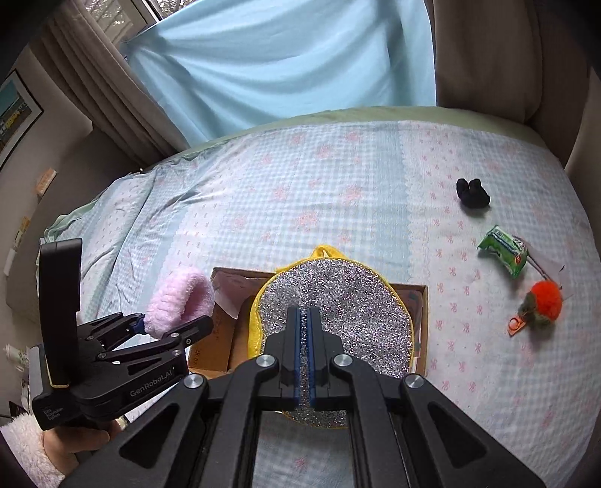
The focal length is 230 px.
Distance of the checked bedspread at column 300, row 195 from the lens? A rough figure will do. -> 50 centimetres
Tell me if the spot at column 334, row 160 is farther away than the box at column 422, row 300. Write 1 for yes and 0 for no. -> 1
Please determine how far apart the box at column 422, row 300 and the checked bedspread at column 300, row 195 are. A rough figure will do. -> 35 centimetres
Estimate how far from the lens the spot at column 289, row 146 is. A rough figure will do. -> 60 centimetres
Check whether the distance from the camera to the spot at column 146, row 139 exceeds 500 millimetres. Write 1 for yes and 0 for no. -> 1
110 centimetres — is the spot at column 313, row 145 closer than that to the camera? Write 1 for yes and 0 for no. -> 1
